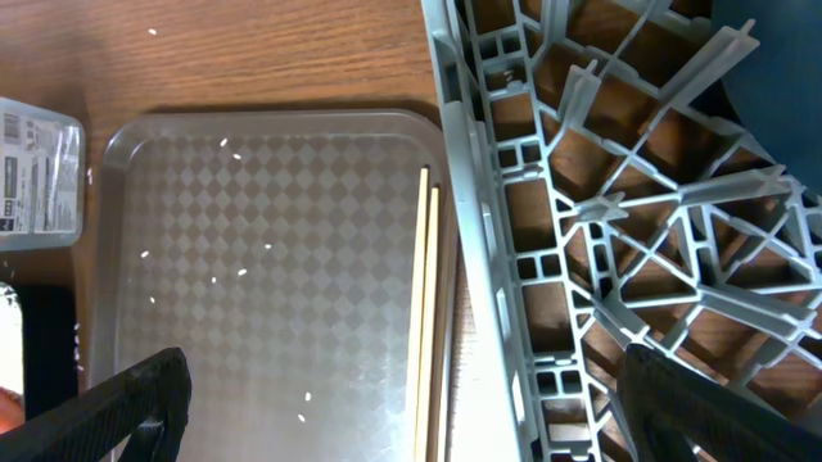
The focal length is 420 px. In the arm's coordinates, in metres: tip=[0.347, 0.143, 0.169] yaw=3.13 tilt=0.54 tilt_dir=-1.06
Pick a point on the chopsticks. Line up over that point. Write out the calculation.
Chopsticks: at (428, 308)
Spot straight below the gripper: (488, 293)
Offset right in the image ~ -0.039 m
Offset up in the image ~ -0.011 m
Image right, in the arm's axes = (cos(yaw), sin(yaw)) = (cos(3.13), sin(3.13)) = (-1.000, 0.012)
Image up, in the arm's axes = (-sin(yaw), cos(yaw)) = (-0.012, -1.000)
Move = offset right * image right + offset up * image up = -0.039 * (-1.000, 0.012) + (-0.011) * (-0.012, -1.000) = (0.039, 0.011) m
Goal = tip + move = (0.347, 0.143) + (0.039, 0.011) = (0.386, 0.154) m
Distance to move = sqrt(0.039**2 + 0.011**2) = 0.041 m
Lined up before the move (within 0.02 m)? 0.041 >= 0.02, so no
